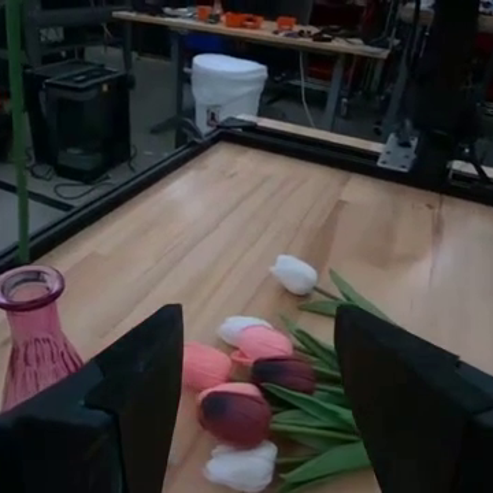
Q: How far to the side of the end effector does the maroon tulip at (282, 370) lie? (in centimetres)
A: 3.2 right
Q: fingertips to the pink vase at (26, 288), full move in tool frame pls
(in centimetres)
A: 10.8 left; 3.7 down; 10.3 forward
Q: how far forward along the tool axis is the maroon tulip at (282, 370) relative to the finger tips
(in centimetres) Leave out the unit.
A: 17.4
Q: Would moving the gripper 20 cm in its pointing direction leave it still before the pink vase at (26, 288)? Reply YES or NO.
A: NO
